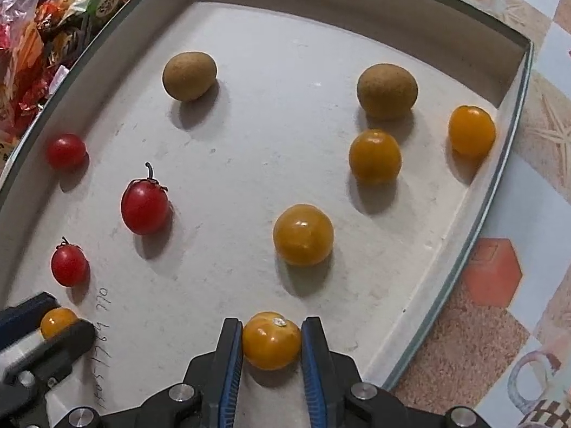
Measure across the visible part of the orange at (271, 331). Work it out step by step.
True span ~ 2.1 cm
Edge pixels: (271, 311), (271, 369)
Span in pixels = 369 - 311 = 58 px
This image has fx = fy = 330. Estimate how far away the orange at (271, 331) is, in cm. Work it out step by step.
Depth = focal length * true span / span in pixels = 330 * 2.1 / 58 = 11.9 cm
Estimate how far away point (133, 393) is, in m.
0.141
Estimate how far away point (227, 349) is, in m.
0.099
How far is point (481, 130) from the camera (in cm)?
11.1
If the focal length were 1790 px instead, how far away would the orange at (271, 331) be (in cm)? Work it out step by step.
Depth = focal length * true span / span in pixels = 1790 * 2.1 / 58 = 64.8 cm
